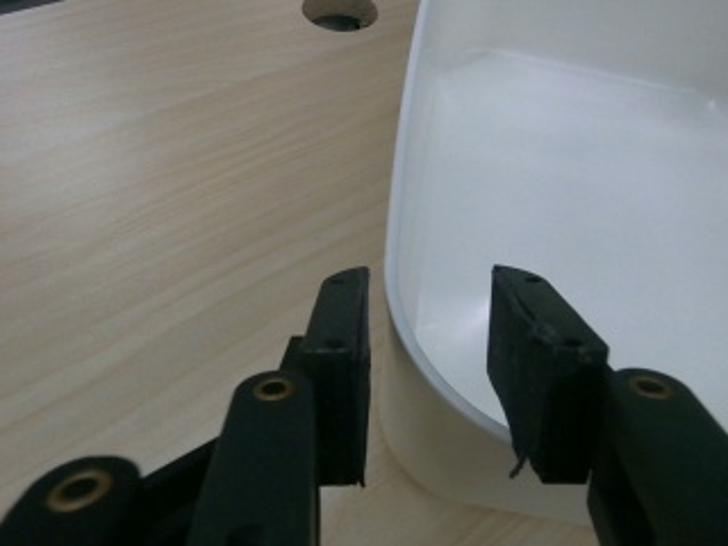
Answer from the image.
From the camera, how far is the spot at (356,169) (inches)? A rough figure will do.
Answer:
~10 inches
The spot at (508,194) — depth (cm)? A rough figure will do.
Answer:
~25 centimeters
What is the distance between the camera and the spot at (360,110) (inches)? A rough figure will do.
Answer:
~11 inches
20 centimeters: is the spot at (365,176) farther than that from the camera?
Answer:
Yes
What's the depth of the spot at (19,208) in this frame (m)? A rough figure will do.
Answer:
~0.22 meters
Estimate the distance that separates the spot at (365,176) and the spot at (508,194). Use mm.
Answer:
~73 millimeters
